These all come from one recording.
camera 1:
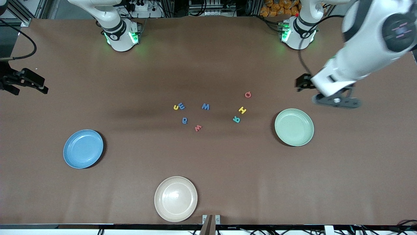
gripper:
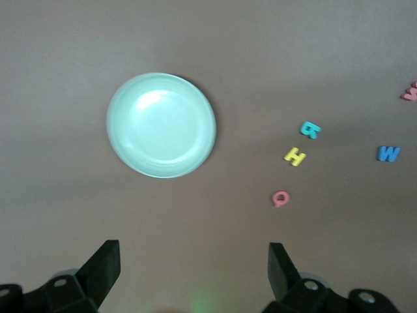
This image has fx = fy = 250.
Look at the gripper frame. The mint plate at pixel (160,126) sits 49.3 cm from the camera.
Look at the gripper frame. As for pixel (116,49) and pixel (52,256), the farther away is pixel (52,256).
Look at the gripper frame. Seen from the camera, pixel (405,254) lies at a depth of 59.5 cm.
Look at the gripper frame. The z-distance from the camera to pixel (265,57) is 46.4 cm.
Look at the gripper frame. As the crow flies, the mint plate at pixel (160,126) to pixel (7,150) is 31.8 cm.
